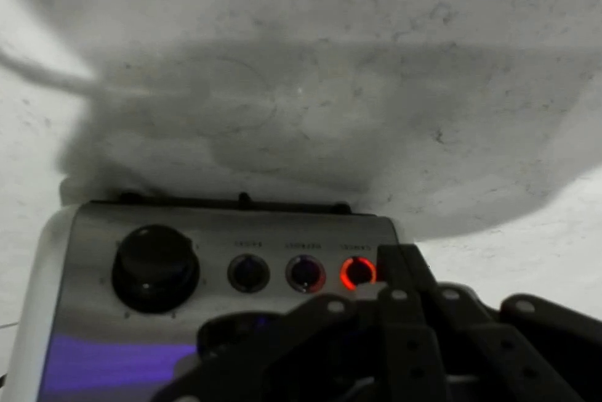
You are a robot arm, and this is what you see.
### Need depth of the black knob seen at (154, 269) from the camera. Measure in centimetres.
Approx. 15.5 cm

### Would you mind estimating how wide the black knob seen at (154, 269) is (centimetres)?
Approx. 3.0 cm

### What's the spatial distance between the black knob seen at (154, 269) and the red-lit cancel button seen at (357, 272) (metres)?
Approx. 0.082 m

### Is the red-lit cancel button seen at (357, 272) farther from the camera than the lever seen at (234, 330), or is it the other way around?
The red-lit cancel button

